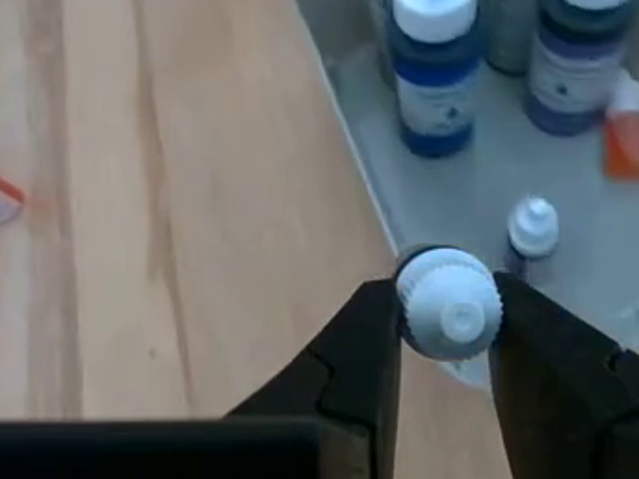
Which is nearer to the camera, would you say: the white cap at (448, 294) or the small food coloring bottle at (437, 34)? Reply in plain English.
The white cap is closer to the camera.
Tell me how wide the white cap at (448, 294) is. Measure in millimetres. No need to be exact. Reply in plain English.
15 mm, roughly.
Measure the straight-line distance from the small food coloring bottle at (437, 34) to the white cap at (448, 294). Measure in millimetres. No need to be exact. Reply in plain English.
Around 132 mm, point to point.
